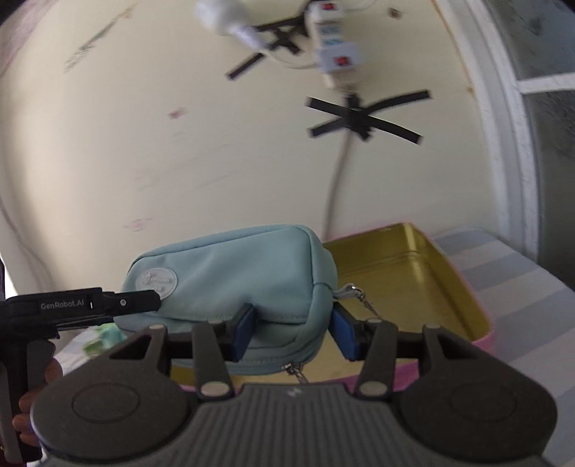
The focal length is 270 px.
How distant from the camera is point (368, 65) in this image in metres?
0.372

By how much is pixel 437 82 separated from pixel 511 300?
392 mm

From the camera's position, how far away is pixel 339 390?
56 mm

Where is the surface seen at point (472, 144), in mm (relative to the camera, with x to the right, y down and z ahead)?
(346, -200, 408)

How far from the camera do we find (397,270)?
42.9 centimetres

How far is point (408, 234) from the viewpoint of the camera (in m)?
0.412

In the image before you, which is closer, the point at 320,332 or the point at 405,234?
the point at 320,332

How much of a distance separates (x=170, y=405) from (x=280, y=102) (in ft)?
1.477

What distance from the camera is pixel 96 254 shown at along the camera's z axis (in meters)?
0.516

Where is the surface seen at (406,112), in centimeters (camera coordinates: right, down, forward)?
(19.7, -23.8, 39.9)

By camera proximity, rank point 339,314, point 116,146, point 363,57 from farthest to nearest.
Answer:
1. point 116,146
2. point 363,57
3. point 339,314

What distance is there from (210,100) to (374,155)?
0.301 m

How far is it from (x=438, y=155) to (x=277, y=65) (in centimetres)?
33.0

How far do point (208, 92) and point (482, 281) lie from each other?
53.8 centimetres

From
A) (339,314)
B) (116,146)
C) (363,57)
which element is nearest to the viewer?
(339,314)

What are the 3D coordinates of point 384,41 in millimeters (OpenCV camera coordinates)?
(161, -367, 352)

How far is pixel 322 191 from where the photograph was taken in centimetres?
45.5

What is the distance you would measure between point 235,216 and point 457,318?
39.0 centimetres

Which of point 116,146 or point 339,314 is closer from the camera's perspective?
point 339,314

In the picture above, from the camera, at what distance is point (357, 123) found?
40.8 centimetres

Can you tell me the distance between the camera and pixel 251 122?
41.5 cm

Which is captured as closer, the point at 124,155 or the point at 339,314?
the point at 339,314

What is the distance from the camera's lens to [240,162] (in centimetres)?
44.0
